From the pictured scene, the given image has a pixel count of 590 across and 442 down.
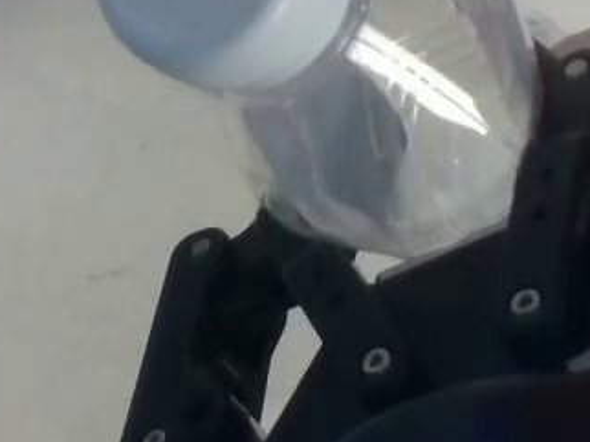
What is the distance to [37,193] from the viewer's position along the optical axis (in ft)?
1.22

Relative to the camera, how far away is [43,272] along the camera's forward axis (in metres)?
0.40

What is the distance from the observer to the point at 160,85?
364 mm

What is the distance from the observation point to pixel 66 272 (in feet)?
1.34

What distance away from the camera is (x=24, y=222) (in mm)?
380

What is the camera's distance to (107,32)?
13.33 inches

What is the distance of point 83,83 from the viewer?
0.35m

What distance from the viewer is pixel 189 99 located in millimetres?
375

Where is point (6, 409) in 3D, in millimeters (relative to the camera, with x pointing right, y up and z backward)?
(-117, -76, -452)

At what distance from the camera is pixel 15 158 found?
1.172ft

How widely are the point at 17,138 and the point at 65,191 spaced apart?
3.3 cm

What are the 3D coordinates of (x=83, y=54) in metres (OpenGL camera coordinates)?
(-0.064, 0.051, -0.340)

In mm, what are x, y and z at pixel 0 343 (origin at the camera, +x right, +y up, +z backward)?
(-111, -46, -420)

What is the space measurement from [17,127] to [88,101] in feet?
0.08
